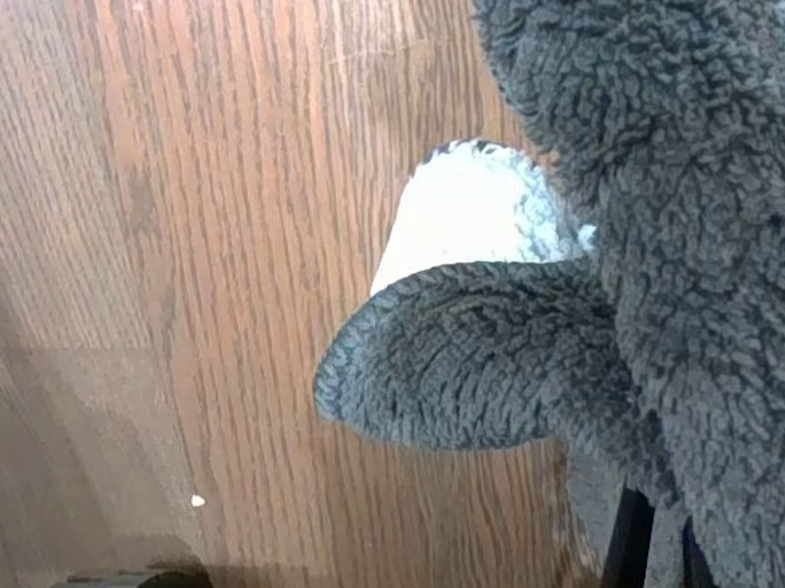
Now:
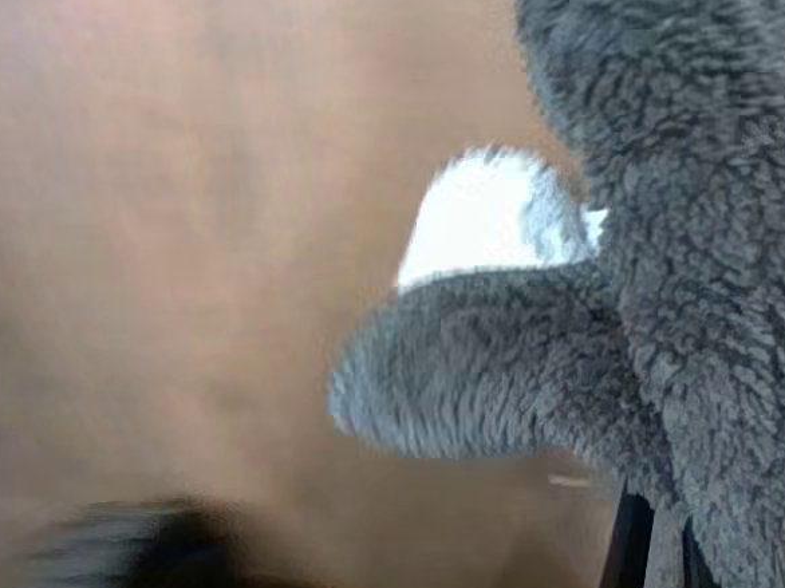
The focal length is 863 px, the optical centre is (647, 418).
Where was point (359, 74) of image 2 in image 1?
out of view
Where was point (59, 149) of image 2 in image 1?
out of view
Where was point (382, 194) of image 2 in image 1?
out of view
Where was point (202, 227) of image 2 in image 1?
out of view
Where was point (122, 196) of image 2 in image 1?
out of view
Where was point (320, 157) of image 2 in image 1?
out of view
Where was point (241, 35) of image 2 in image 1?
out of view
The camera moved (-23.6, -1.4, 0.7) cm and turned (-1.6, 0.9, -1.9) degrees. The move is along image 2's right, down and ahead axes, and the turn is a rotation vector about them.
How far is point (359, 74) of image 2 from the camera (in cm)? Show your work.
Match in image 1: out of view, so can't triangulate
Depth ≈ 40.7 cm
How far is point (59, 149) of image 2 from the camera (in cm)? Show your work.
Match in image 1: out of view, so can't triangulate
Depth ≈ 42.5 cm
